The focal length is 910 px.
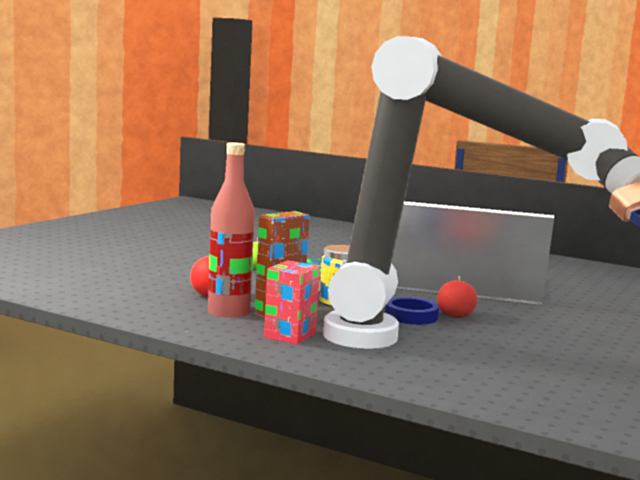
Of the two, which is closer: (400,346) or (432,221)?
(400,346)

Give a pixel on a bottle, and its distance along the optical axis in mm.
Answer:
(231, 242), 1566 mm

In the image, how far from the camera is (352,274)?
145.1 cm

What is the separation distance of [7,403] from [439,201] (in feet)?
5.012

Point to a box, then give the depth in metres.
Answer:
[291, 301], 1.461 metres

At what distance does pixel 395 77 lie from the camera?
4.511 feet

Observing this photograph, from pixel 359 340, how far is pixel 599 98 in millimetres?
4870

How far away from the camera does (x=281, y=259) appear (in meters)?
1.584

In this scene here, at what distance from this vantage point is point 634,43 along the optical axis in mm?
5896

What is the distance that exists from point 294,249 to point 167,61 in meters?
3.303

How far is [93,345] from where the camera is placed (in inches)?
136.87

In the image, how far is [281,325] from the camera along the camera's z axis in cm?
147.6

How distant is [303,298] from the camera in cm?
146.7

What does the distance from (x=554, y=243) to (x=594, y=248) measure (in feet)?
0.324

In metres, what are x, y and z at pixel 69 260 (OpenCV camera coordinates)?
(-0.532, 0.044, 1.928)

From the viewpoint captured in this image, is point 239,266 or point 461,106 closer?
point 461,106

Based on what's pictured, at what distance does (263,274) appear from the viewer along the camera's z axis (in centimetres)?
158.8

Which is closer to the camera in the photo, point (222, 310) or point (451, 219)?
point (222, 310)

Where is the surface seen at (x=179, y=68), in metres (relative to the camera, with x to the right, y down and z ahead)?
(-0.730, -0.891, 4.713)
